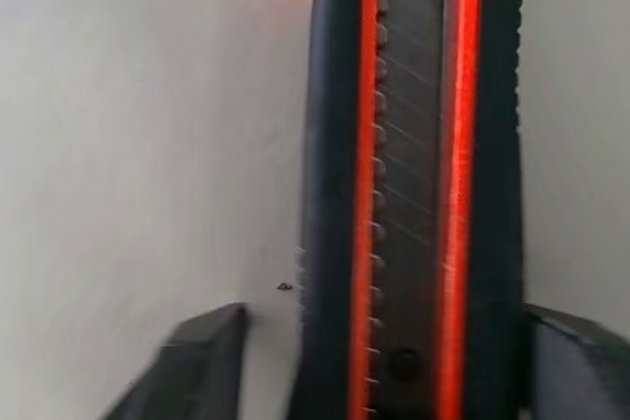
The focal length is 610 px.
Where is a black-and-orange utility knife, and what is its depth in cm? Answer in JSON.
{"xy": [409, 380], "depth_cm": 9.0}
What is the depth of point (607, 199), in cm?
10.4
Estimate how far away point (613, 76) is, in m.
0.10
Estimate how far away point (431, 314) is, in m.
0.09
